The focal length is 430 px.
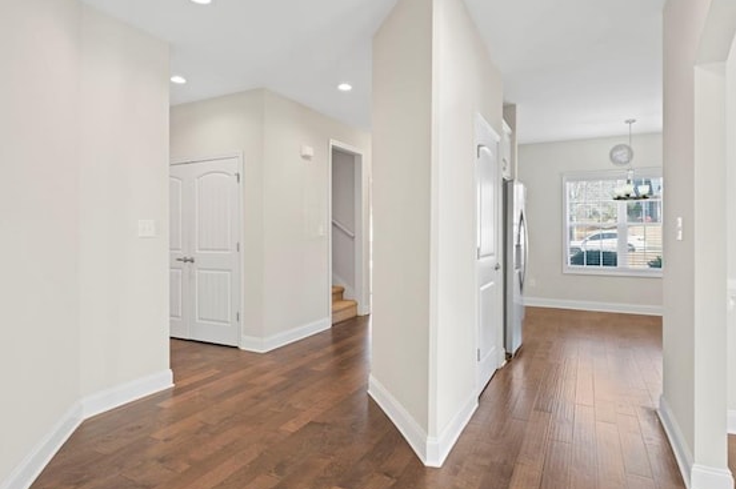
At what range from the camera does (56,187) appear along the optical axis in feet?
8.10

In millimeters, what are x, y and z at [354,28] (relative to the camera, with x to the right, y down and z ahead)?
(-98, -1545, 3055)

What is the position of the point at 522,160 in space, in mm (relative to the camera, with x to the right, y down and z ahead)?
(2642, -1444, 7329)

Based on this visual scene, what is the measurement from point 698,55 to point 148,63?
3402mm

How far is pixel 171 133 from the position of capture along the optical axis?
16.1ft

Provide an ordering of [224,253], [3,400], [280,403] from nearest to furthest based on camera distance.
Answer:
[3,400] → [280,403] → [224,253]

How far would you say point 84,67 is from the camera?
110 inches

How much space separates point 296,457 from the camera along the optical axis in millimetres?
2320

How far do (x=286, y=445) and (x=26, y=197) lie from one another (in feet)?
6.09

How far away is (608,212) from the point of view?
677 cm

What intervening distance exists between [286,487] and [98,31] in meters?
3.03

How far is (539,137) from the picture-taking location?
6.75 m

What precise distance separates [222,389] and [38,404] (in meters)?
1.27

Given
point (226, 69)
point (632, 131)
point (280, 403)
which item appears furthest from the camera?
point (632, 131)

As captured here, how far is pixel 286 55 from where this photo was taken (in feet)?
11.6

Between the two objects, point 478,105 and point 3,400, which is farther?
point 478,105

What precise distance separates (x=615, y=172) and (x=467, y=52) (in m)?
4.99

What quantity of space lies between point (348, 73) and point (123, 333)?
280 centimetres

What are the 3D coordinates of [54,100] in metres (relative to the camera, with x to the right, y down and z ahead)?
(-1.76, -0.81, 2.43)

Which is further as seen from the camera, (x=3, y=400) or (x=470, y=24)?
(x=470, y=24)

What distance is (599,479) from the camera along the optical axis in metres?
2.11

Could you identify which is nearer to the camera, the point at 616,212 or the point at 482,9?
the point at 482,9

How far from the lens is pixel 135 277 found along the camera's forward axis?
312 centimetres
